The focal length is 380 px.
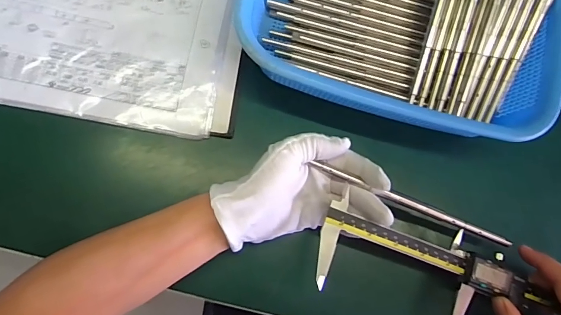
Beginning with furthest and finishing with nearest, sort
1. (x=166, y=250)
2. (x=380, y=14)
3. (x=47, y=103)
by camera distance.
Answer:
(x=380, y=14)
(x=47, y=103)
(x=166, y=250)

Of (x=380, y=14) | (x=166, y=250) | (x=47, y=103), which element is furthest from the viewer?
(x=380, y=14)

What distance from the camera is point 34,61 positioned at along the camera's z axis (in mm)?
346

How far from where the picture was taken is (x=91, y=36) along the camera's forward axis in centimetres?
35.6

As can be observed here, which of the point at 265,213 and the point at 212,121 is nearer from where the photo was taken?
the point at 265,213

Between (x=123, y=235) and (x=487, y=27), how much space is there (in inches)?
14.07

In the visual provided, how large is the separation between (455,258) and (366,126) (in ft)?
0.49

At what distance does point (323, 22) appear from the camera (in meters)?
0.37

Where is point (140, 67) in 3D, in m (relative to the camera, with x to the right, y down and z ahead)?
(-0.126, -0.081, 0.355)

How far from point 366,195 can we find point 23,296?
258 mm

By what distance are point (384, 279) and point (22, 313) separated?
28.5 cm

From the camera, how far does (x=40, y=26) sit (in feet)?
1.15

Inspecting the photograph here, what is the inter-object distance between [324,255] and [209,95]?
178mm

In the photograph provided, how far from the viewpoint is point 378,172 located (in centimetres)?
30.4

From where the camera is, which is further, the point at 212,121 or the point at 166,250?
the point at 212,121

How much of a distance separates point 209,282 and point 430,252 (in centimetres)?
19.2

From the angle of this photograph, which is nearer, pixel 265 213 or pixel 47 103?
pixel 265 213

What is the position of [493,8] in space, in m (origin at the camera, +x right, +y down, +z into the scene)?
(0.196, -0.137, 0.342)

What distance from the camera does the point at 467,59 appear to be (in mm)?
350

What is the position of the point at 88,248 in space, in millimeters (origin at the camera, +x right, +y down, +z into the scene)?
(-140, 67, 288)

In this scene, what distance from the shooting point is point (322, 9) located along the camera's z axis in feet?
1.23

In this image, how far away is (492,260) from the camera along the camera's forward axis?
0.32 m

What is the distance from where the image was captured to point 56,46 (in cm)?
35.1
